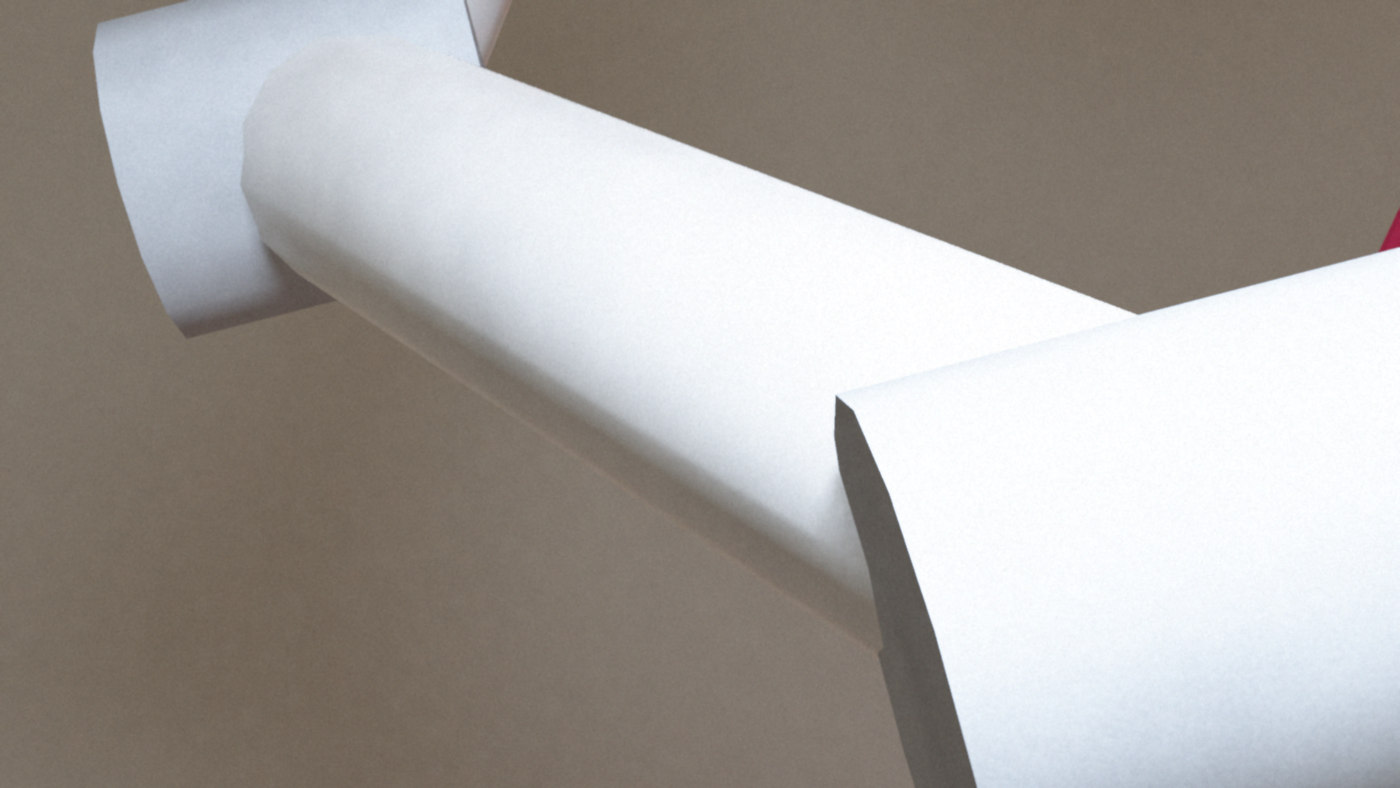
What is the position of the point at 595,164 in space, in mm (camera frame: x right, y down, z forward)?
(-20, -43, 417)

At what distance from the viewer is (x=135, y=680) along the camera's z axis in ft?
5.01

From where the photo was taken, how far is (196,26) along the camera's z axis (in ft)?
1.80

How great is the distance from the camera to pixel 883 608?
1.017ft

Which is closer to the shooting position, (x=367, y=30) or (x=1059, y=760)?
(x=1059, y=760)

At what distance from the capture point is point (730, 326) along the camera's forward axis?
0.35m

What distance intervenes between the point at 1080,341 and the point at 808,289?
6.7 centimetres

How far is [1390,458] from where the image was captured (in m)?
0.26

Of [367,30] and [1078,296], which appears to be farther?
[367,30]

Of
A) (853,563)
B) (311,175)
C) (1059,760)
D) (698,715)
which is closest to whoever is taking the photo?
(1059,760)

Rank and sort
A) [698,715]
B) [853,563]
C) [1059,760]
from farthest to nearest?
[698,715], [853,563], [1059,760]

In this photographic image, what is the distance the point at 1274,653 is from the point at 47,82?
1701mm

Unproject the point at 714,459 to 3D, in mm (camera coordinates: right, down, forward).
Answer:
(2, 10, 352)

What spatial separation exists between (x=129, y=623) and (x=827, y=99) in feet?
2.15

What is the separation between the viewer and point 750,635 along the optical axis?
4.916 feet

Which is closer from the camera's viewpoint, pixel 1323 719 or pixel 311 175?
pixel 1323 719

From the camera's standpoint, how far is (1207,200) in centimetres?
164.5

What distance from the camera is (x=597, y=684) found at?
1.49 meters

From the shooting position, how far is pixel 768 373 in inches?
13.49

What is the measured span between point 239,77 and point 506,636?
1.01 meters

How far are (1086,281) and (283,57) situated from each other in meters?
1.15

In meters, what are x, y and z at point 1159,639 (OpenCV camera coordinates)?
(0.053, 0.028, 0.256)

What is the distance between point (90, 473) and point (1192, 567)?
1451mm
